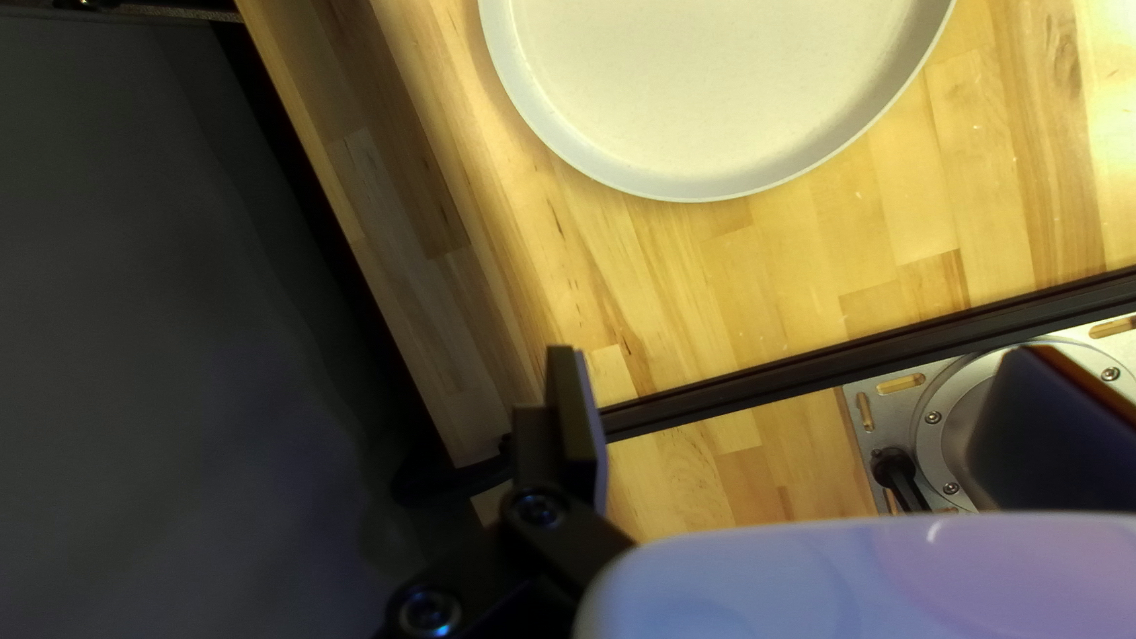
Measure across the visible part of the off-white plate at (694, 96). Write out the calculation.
True span ≈ 21.4 cm
Edge pixels: (511, 99), (895, 99)
Span in pixels = 895 − 511 = 384 px
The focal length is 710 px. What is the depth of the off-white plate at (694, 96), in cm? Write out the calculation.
Depth = focal length × true span / span in pixels = 710 × 21.4 / 384 = 39.6 cm
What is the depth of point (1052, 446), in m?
0.128
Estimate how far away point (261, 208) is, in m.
0.611
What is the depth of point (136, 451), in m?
0.418
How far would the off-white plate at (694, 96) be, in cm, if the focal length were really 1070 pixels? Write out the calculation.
Depth = focal length × true span / span in pixels = 1070 × 21.4 / 384 = 59.6 cm
